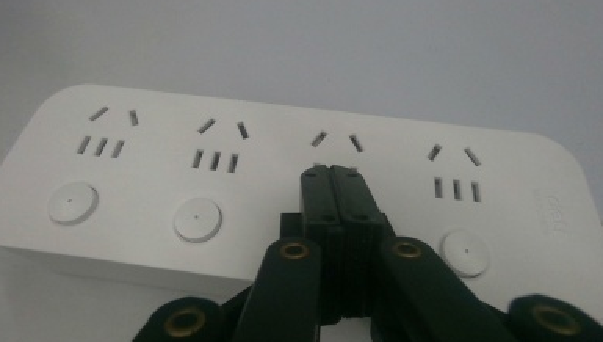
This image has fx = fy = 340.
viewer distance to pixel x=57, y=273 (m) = 0.13
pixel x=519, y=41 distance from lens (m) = 0.21
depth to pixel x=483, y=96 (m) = 0.18
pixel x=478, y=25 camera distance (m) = 0.21
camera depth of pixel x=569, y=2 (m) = 0.23
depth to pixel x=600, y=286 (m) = 0.10
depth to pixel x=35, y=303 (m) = 0.12
